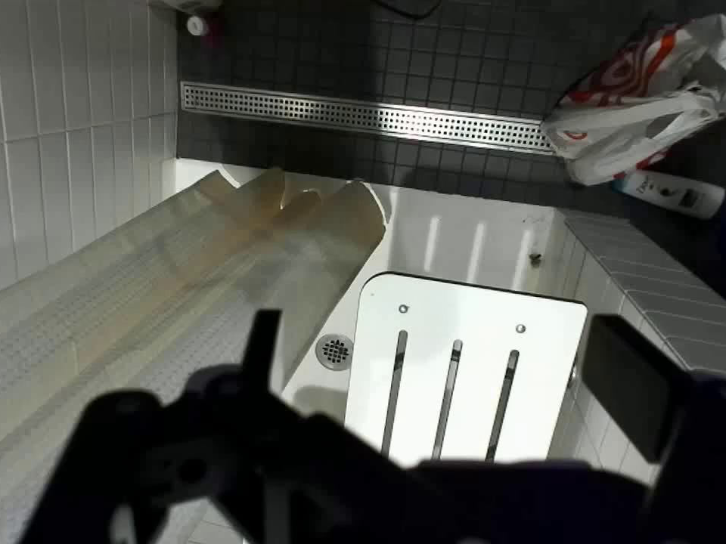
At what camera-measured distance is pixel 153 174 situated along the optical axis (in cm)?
128.6

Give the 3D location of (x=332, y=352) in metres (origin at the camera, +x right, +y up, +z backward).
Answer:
(-0.087, -0.227, -1.558)

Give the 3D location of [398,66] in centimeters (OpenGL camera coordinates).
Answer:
(7.7, 45.0, -121.8)

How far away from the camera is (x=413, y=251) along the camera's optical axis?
4.493ft

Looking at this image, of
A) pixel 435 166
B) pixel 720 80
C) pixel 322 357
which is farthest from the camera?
pixel 322 357

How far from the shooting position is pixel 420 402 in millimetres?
973

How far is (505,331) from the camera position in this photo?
0.897m

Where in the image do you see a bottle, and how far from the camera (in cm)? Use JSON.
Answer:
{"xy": [670, 193], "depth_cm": 118.2}

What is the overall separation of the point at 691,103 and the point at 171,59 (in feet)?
3.488

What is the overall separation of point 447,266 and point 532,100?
418 millimetres

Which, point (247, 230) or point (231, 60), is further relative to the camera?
point (231, 60)

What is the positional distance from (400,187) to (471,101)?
9.68 inches

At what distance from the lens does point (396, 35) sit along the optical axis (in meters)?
1.199

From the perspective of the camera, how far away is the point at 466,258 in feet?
4.438

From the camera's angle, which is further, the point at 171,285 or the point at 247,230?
the point at 247,230

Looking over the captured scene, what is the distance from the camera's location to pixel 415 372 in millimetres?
953

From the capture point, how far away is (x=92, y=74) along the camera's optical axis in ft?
3.250

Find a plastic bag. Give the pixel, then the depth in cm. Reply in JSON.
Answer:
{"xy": [651, 113], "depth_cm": 90.3}

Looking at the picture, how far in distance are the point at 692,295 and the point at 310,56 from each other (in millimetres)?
891
